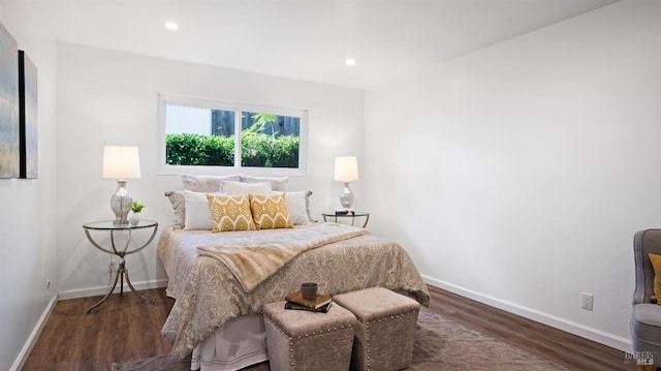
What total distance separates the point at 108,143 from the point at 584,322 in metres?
4.53

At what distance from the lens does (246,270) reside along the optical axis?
2.20m

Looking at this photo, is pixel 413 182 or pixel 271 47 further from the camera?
pixel 413 182

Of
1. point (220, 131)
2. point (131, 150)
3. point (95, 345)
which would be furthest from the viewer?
point (220, 131)

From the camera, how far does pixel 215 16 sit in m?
2.93

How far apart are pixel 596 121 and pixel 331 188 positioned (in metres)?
3.09

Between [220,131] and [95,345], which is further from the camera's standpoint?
[220,131]

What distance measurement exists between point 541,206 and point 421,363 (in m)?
1.73

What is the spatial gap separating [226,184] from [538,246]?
294cm

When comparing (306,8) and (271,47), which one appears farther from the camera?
(271,47)

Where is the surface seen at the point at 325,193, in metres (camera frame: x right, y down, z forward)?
(-0.06, 0.11, 5.04)

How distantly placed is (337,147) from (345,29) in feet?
6.94

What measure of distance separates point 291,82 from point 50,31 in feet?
8.14

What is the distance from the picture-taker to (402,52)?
3740mm

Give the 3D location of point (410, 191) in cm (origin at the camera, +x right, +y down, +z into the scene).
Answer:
(98, 8, 451)

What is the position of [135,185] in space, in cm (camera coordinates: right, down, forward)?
(-203, 0, 384)

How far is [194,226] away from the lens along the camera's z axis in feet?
11.0

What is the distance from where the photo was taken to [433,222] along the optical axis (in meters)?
4.19

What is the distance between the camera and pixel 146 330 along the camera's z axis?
9.25 feet

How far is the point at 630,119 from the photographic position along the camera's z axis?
2.60 m

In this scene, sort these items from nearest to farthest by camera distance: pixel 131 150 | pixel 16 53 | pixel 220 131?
1. pixel 16 53
2. pixel 131 150
3. pixel 220 131

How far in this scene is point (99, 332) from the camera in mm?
2779

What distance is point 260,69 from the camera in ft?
14.3
